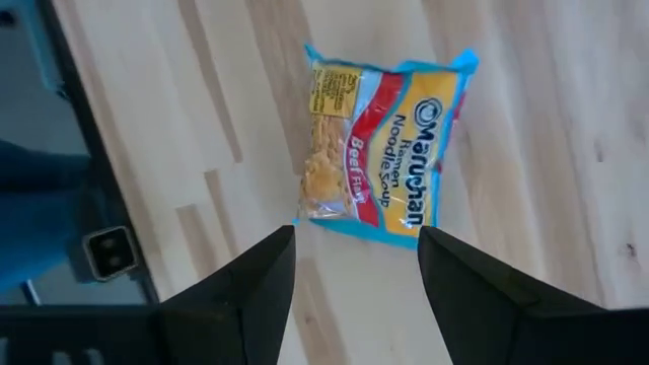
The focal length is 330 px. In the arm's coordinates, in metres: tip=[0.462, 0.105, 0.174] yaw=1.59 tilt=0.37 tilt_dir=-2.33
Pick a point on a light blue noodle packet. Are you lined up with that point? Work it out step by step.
Light blue noodle packet: pixel (385, 188)
Going straight down, the gripper lands at: (392, 193)
Error right in the picture ≈ -0.005 m
Error up in the picture ≈ 0.003 m
Picture right, in the arm's axes = (cos(yaw), sin(yaw)) = (cos(1.59), sin(1.59)) = (-0.019, 1.000)
Picture up, in the arm's axes = (-sin(yaw), cos(yaw)) = (-1.000, -0.019)
Move = error right × picture right + error up × picture up = -0.005 × (-0.019, 1.000) + 0.003 × (-1.000, -0.019) = (-0.003, -0.005) m
Target = tip + move = (0.462, 0.105) + (-0.003, -0.005) = (0.459, 0.100) m
Distance to move = √((-0.003)² + (-0.005)²) = 0.006 m
Lined up (within 0.02 m)? 0.006 < 0.02, so yes
